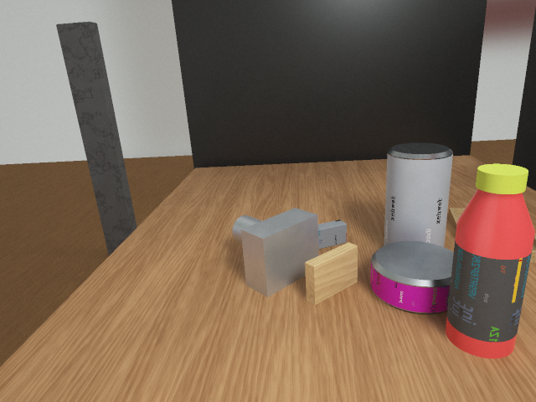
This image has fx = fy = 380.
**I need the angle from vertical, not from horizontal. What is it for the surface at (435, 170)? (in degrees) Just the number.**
0

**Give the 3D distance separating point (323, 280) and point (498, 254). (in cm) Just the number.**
15.1

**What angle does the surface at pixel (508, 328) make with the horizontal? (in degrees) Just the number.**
90

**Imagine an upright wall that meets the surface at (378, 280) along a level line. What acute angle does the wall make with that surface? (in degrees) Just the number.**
0

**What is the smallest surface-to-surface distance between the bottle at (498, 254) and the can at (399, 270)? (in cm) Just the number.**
0.8

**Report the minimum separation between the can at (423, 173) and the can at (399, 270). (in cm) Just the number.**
1.3

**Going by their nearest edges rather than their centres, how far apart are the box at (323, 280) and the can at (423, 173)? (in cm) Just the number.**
6.9

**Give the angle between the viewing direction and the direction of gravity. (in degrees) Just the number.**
71

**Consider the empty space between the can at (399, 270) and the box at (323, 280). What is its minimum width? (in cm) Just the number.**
1.4

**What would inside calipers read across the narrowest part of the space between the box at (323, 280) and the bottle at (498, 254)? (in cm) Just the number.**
9.5

